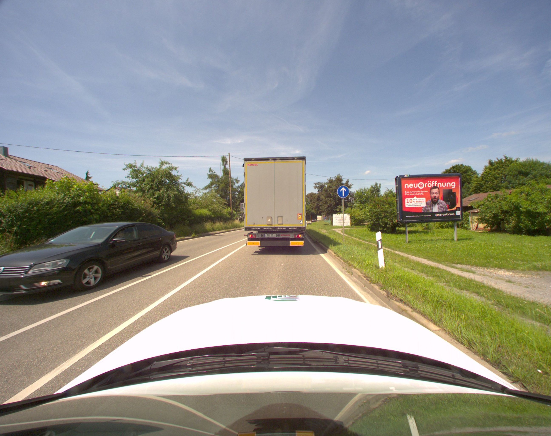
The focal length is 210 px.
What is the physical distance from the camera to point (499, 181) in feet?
121

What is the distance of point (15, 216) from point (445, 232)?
25.6m

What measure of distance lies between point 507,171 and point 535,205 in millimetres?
33572

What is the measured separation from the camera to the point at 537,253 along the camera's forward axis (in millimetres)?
8279

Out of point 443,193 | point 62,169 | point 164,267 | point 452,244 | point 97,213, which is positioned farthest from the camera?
point 62,169

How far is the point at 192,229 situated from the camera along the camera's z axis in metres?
18.6

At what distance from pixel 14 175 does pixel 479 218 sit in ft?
146

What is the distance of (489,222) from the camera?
16348mm

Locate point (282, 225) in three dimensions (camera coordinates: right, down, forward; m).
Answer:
(0.12, 0.35, 8.45)

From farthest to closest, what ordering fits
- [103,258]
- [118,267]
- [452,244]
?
[452,244], [118,267], [103,258]

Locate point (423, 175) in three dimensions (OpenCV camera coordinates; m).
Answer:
(8.56, -2.38, 12.24)

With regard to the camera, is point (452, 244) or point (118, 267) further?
point (452, 244)

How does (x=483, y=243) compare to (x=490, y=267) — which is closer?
(x=490, y=267)

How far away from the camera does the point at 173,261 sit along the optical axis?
7387 mm

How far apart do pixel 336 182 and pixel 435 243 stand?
2485 centimetres

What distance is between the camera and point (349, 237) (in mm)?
16297

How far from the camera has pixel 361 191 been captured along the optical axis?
65.2m

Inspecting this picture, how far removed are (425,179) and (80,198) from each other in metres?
18.1

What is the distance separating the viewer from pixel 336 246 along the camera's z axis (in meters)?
8.67

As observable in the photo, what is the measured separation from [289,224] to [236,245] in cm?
452

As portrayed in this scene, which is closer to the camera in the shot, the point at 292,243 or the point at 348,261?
the point at 348,261

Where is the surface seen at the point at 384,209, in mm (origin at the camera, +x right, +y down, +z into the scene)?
(9039, -597, 17697)

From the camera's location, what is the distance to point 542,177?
32737 mm
